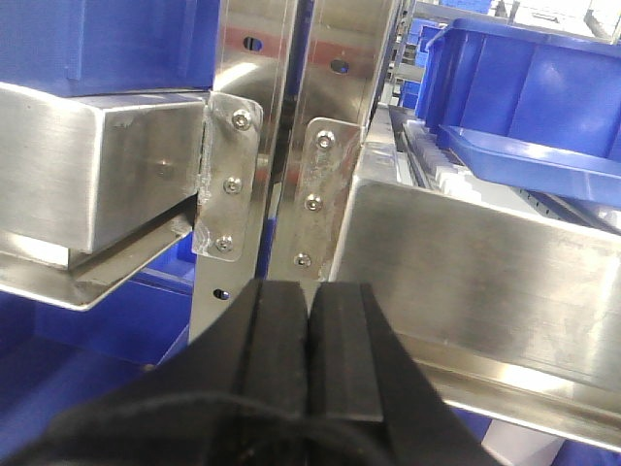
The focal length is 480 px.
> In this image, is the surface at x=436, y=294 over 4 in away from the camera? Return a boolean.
True
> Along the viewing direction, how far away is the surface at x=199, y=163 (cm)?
34.1 cm.
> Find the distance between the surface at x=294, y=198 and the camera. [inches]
13.8 in.
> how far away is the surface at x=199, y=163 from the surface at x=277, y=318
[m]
0.262 m.
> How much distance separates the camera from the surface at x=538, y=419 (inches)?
9.3 in.
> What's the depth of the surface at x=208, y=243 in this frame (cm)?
37.5 cm.
